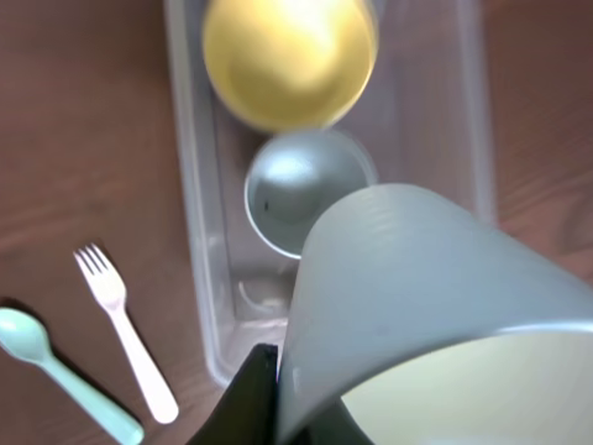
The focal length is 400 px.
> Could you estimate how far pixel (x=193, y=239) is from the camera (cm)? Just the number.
33.2
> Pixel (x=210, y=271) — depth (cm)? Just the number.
33.5
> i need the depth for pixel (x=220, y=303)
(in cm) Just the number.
33.6
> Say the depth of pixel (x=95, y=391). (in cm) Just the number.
32.0
